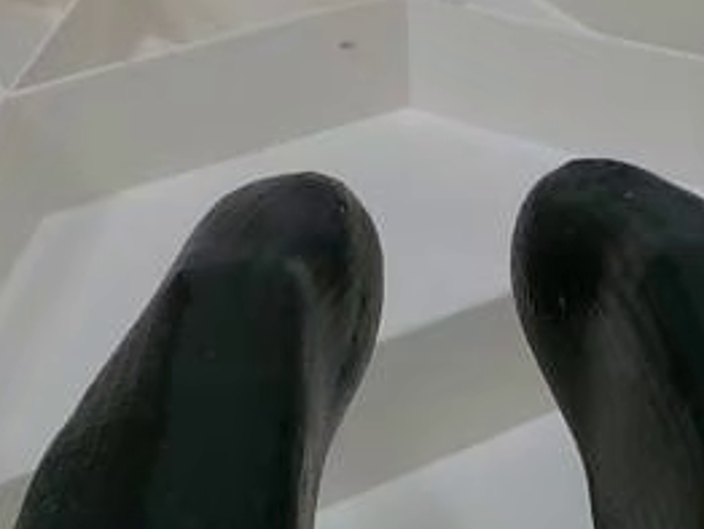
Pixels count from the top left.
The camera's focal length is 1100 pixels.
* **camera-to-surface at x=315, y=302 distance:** 8 centimeters
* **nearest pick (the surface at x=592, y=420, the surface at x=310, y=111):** the surface at x=592, y=420
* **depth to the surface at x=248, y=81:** 28 centimeters
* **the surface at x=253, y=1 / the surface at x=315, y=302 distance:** 24 centimeters
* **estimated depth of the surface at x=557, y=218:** 9 centimeters
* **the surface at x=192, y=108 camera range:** 28 centimeters
